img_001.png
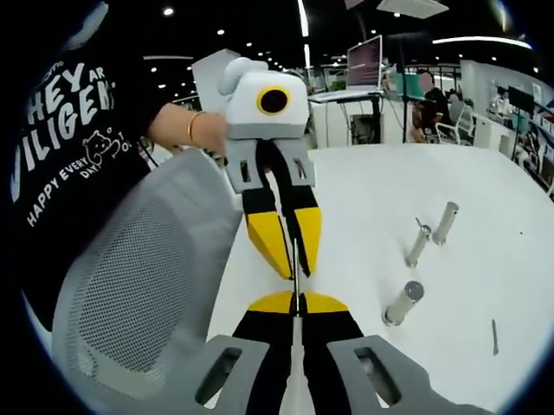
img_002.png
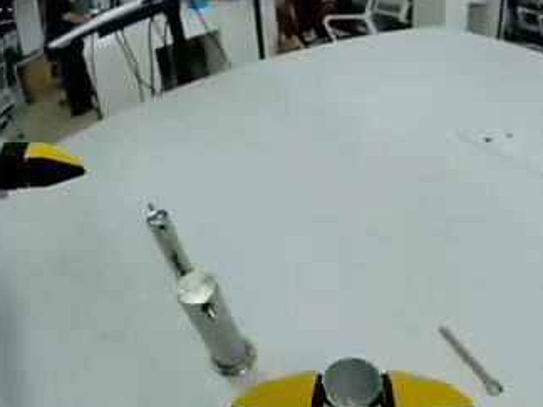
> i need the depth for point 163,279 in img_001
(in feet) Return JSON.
{"value_ft": 0.7}
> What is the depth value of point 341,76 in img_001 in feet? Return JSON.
{"value_ft": 12.6}
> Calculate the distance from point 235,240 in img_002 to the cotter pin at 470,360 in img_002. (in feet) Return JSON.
{"value_ft": 0.6}
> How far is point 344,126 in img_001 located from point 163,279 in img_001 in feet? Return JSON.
{"value_ft": 6.6}
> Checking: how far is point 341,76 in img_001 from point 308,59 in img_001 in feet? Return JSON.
{"value_ft": 3.3}
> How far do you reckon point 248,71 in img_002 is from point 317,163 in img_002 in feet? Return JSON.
{"value_ft": 1.2}
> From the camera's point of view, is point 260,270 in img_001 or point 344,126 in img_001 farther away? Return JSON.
{"value": "point 344,126 in img_001"}
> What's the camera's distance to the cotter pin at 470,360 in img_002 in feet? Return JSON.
{"value_ft": 0.5}
